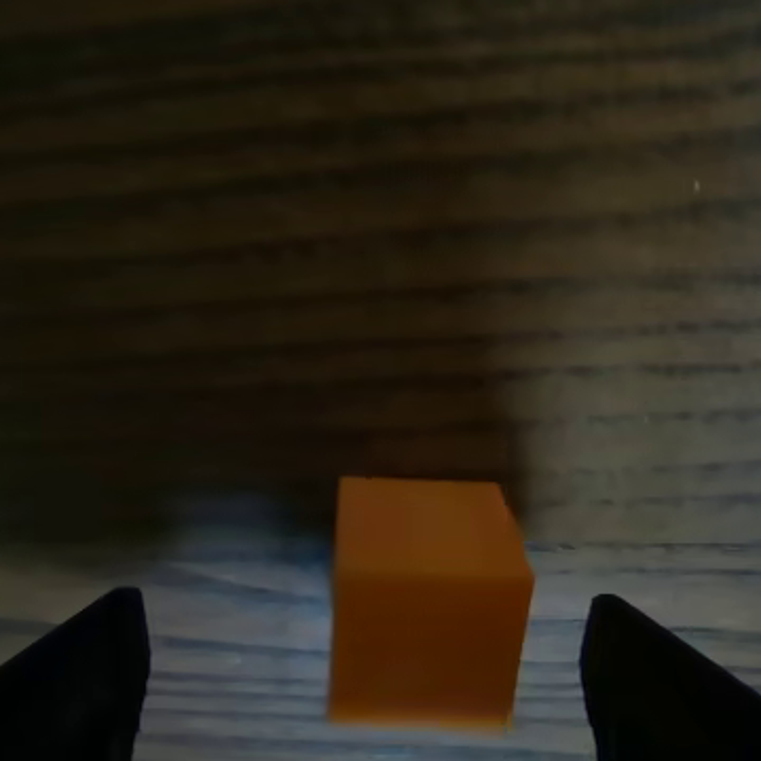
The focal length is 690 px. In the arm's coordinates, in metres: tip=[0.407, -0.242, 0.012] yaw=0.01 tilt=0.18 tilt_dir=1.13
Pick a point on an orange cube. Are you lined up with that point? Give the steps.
Orange cube: pixel (425, 603)
Spot straight below the gripper: (358, 635)
Gap right in the picture ≈ 0.009 m
Gap up in the picture ≈ 0.012 m
Picture right, in the arm's axes = (cos(yaw), sin(yaw)) = (cos(0.01), sin(0.01)) = (1.000, 0.010)
Picture up, in the arm's axes = (-sin(yaw), cos(yaw)) = (-0.010, 1.000)
Move = gap right × picture right + gap up × picture up = 0.009 × (1.000, 0.010) + 0.012 × (-0.010, 1.000) = (0.009, 0.012) m
Target = tip + move = (0.407, -0.242) + (0.009, 0.012) = (0.416, -0.230) m
Length of the move = √(0.009² + 0.012²) = 0.015 m
Lined up (within 0.02 m)? 0.015 < 0.02, so yes
